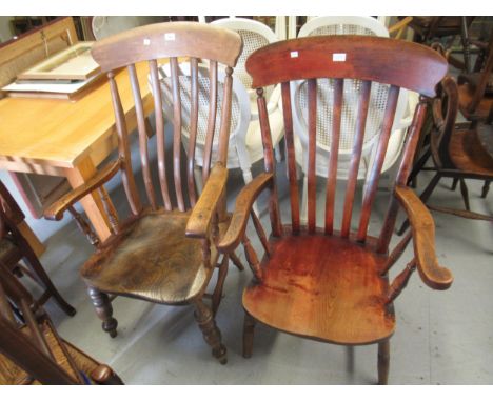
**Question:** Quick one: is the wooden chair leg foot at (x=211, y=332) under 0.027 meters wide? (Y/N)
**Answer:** N

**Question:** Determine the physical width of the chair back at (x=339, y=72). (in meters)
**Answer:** Close to 0.53 meters.

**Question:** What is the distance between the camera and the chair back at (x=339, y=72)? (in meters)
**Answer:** 1.42 meters or so.

